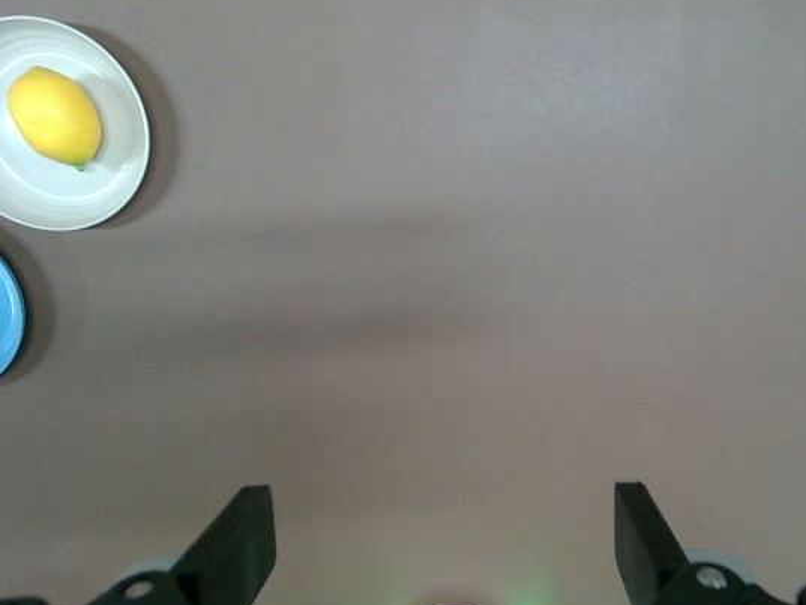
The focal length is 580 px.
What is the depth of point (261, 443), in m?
0.64
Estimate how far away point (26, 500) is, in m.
0.65
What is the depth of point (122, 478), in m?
0.65
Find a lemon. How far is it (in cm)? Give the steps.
Position in the image: (54, 116)
Opposite edges: (28, 140), (86, 95)
Span in the image = √((86 − 28)² + (140 − 95)²) = 73 px
Actual span ≈ 6.2 cm
Depth = focal length × actual span / span in the image = 580 × 6.2 / 73 = 49.3 cm
